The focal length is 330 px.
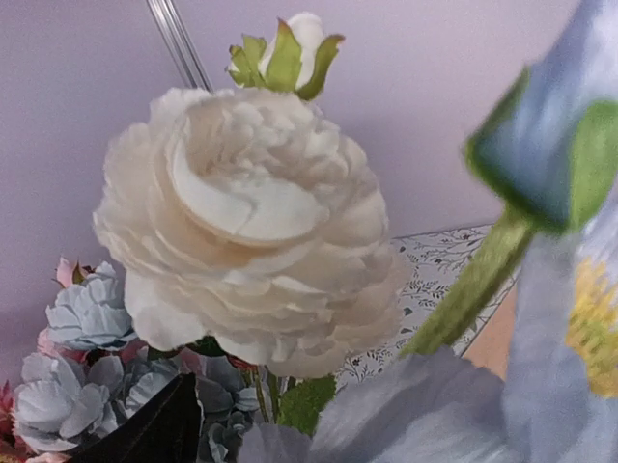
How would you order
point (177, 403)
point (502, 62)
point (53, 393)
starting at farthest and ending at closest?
point (502, 62) → point (53, 393) → point (177, 403)

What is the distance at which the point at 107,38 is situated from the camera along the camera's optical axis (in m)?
0.340

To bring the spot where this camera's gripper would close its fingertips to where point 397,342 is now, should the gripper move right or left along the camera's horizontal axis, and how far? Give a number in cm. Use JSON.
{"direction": "right", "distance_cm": 16.1}

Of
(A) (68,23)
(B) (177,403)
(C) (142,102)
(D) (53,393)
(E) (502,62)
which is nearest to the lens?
(B) (177,403)

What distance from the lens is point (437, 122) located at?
21.78 inches

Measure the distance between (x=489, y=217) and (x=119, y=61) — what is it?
2.521ft

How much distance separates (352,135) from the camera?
0.597 meters

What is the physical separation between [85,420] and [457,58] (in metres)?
0.631

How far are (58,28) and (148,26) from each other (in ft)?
0.622

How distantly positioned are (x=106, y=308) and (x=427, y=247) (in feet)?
2.179

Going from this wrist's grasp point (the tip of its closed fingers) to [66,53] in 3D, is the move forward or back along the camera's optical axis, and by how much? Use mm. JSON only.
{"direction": "forward", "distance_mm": 183}

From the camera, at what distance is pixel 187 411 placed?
0.278 ft

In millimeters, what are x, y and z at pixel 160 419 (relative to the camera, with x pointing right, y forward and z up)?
(-36, 67, -48)

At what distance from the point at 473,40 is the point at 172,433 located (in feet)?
2.012

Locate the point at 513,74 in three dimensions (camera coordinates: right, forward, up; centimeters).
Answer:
(36.9, 46.5, 27.2)

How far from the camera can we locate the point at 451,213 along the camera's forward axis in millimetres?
680

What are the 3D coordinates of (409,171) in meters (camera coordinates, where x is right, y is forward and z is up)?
(0.207, 0.630, 0.112)

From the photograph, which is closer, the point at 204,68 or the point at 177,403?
the point at 177,403

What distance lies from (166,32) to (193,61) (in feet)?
0.245

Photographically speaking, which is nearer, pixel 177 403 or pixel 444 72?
pixel 177 403

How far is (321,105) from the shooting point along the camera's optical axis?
56.6 cm

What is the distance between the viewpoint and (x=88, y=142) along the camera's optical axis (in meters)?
0.316

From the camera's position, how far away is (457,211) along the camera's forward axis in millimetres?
676

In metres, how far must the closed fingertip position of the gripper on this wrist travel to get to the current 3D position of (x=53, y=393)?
0.117

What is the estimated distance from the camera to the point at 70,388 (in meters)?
0.112

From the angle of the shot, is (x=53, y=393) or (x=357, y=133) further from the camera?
(x=357, y=133)

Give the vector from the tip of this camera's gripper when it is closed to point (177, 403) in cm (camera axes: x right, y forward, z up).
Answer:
(-3.6, -1.6, 0.3)
